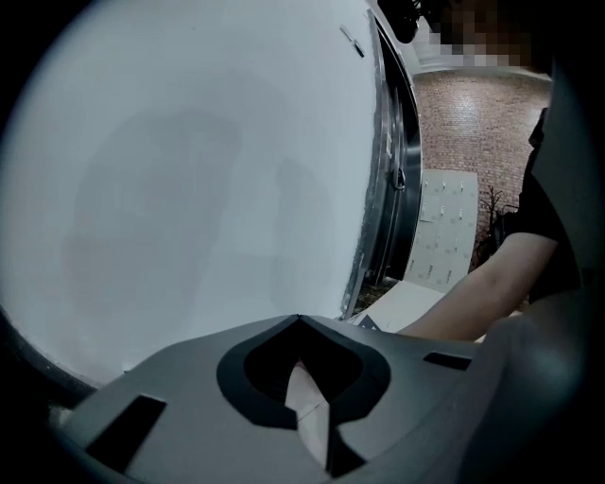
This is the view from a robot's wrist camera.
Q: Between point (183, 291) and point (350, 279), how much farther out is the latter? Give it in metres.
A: 0.302 m, approximately.
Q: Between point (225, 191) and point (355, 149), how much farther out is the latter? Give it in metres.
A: 0.189 m, approximately.
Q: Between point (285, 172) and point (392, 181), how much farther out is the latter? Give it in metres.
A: 0.872 m, approximately.
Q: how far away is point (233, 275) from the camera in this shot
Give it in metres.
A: It's about 0.204 m away.
